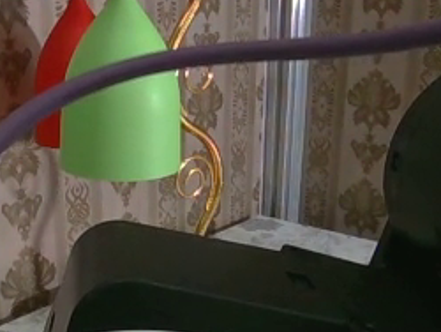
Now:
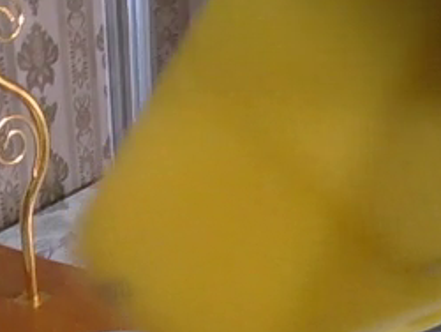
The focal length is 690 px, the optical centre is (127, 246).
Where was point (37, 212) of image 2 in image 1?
hidden
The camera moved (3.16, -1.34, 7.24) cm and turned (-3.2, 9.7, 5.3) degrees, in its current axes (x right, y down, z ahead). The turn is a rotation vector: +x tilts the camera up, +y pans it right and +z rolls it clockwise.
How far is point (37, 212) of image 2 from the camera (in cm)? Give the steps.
Match in image 1: hidden, so can't triangulate
Depth ≈ 78.5 cm
